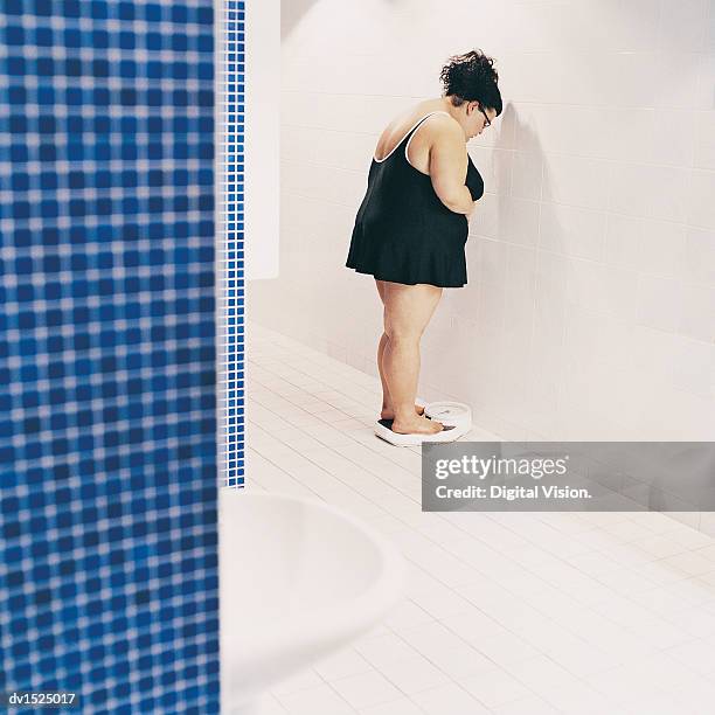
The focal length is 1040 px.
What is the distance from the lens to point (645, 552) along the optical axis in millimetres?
3645

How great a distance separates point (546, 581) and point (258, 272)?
1.51 meters

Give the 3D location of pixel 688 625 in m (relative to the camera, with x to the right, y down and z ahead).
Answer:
(1.00, 0.81, 3.12)

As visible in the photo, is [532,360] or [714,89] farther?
[532,360]

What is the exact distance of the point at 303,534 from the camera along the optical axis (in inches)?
64.7

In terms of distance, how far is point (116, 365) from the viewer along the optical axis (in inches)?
35.3

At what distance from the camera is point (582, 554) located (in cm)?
362

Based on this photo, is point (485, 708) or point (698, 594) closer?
point (485, 708)

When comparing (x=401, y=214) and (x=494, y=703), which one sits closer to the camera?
(x=494, y=703)

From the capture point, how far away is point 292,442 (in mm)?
4656

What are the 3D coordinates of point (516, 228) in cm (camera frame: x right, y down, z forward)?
(70, -56, 452)

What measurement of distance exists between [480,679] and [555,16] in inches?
106

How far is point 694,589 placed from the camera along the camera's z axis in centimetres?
336

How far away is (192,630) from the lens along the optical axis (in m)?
0.97

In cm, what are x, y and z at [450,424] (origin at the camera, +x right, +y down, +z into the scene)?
(42, 30, 469)

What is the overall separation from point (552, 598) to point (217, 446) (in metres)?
2.54

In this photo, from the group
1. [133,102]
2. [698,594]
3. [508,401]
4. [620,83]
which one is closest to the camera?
[133,102]

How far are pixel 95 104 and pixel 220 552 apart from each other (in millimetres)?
418

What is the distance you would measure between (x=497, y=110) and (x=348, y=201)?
1544 mm

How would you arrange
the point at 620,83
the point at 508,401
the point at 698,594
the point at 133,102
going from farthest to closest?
the point at 508,401 → the point at 620,83 → the point at 698,594 → the point at 133,102

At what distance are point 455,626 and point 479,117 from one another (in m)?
2.21

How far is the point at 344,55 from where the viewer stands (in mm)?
5645

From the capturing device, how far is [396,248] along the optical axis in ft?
14.6
